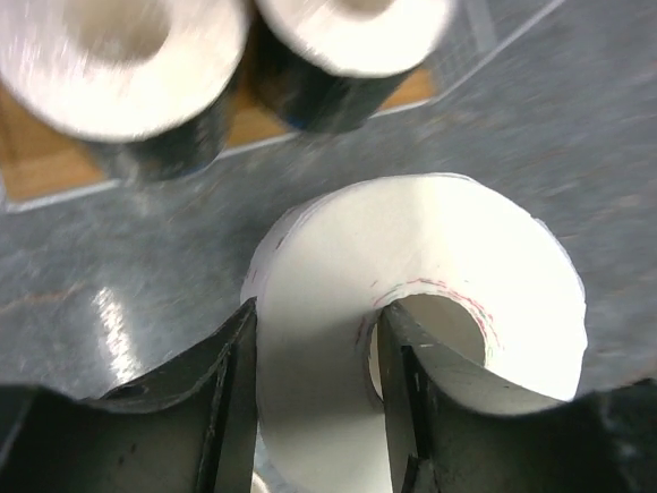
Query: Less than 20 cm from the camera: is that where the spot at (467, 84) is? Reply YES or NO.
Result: NO
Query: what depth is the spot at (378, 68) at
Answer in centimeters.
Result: 20.7
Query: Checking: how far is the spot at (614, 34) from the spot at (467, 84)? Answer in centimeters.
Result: 16.9
